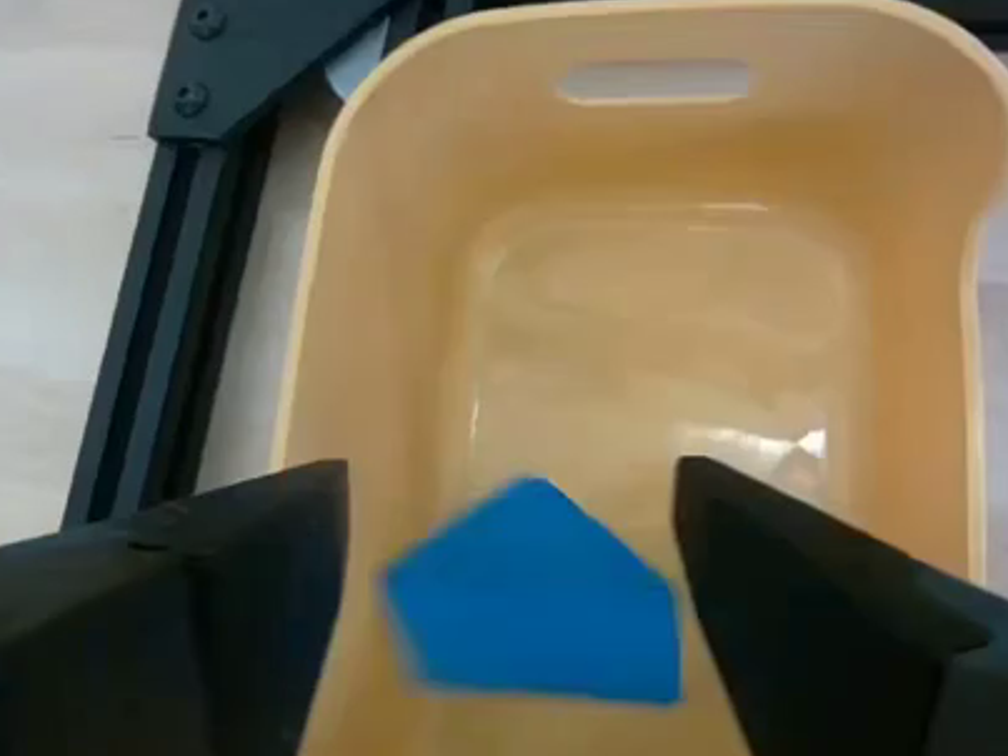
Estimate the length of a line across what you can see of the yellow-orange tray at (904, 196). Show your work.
True size ≈ 10.9 cm
Opposite edges: (283, 395), (981, 395)
Size in pixels = 981 - 283 = 698 px
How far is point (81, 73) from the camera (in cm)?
23.9
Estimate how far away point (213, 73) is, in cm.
19.4
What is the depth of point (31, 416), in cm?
21.9
